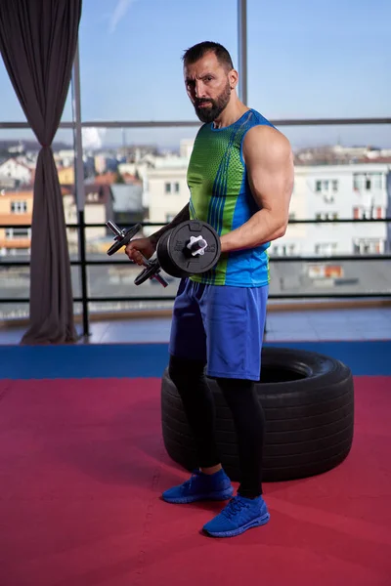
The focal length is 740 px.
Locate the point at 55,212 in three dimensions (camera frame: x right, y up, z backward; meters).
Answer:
(-0.97, 0.56, -5.15)

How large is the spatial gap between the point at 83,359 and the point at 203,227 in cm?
269

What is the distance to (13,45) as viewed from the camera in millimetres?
5039

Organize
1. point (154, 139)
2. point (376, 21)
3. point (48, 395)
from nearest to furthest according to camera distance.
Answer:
point (48, 395) < point (154, 139) < point (376, 21)

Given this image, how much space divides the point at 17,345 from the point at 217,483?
2.89m

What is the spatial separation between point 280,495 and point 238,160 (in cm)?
113

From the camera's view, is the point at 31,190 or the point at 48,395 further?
the point at 31,190

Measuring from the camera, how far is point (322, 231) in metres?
25.6

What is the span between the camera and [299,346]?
4.81m

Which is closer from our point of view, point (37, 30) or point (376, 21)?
point (37, 30)

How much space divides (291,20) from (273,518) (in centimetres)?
1341

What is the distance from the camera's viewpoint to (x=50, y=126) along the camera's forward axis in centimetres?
512

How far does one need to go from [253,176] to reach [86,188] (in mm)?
4011

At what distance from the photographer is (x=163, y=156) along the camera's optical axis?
551 inches

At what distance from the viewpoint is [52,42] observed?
5043 mm

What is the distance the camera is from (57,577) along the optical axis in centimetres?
197

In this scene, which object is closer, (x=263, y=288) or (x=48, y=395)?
(x=263, y=288)

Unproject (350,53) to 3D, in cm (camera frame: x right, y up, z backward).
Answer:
(332, 514, -1586)

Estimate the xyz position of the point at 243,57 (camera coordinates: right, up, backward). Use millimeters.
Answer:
(349, 1703, -5344)

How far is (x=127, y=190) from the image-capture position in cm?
1133

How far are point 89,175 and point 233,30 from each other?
181cm

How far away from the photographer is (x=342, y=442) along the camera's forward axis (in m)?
2.69

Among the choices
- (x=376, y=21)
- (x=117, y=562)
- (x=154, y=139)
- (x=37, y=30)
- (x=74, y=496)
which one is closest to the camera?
(x=117, y=562)
